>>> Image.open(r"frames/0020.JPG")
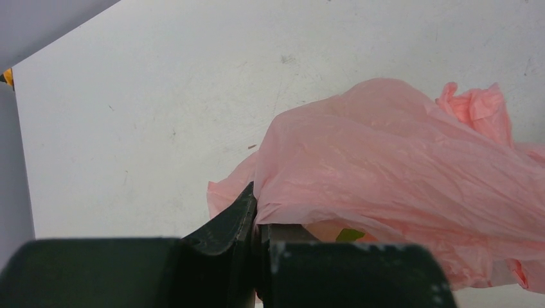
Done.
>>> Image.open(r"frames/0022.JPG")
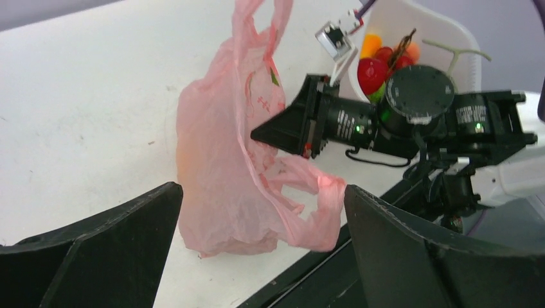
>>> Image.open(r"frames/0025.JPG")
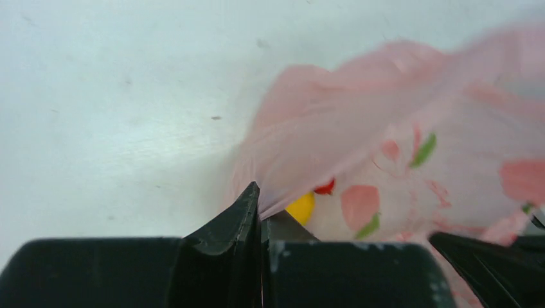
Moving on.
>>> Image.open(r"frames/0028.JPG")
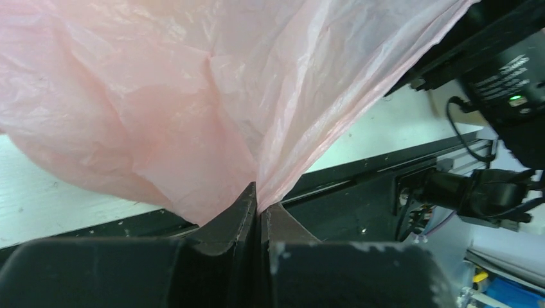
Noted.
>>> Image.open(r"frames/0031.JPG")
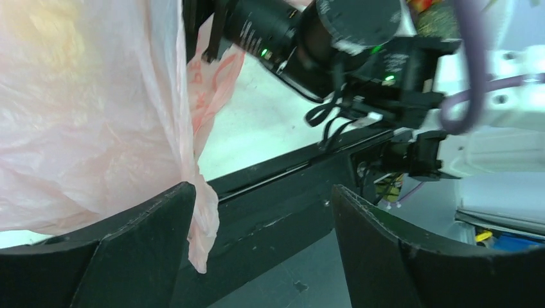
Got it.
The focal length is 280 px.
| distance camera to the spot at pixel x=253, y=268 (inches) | 16.9 |
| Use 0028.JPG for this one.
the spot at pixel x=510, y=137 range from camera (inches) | 8.3 |
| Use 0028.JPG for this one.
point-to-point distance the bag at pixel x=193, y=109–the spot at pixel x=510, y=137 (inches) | 9.8 |
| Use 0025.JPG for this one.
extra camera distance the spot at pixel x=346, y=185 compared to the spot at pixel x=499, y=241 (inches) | 6.9 |
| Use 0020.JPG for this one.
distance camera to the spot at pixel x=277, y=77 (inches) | 15.0 |
